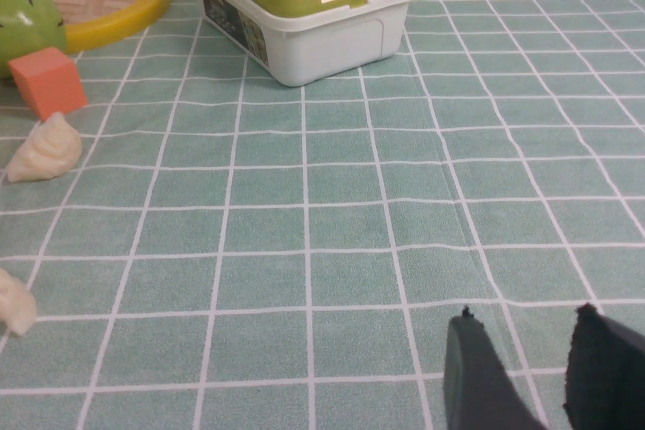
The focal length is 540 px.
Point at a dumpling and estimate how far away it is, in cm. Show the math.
Location: (46, 157)
Edges: (21, 181), (73, 128)
Apparent span = √((73 - 21)² + (181 - 128)²) = 74 px
Actual span ≈ 4.7 cm
Distance = focal length · actual span / apparent span = 540 · 4.7 / 74 = 34.3 cm
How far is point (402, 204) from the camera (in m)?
0.33
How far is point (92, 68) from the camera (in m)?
0.45
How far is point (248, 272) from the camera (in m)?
0.29
